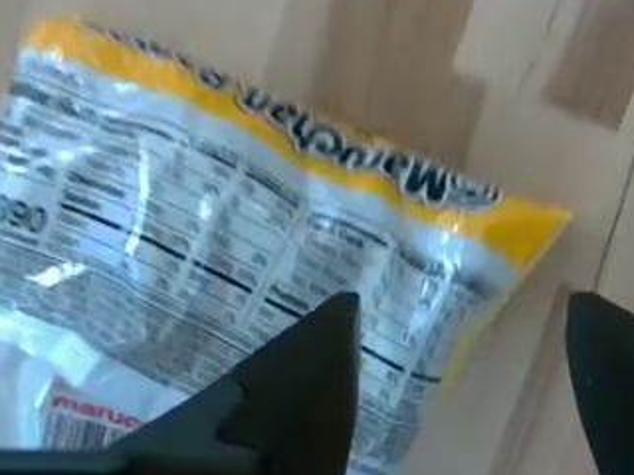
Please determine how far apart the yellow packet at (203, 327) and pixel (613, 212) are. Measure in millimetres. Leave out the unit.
99
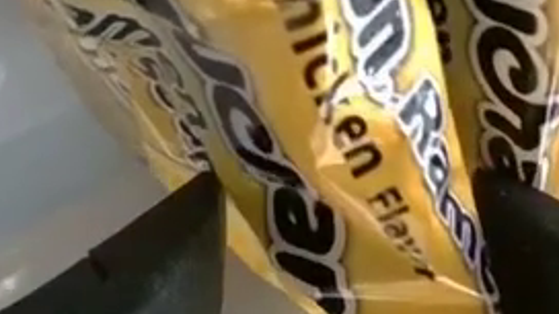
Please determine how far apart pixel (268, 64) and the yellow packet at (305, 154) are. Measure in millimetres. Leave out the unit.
12
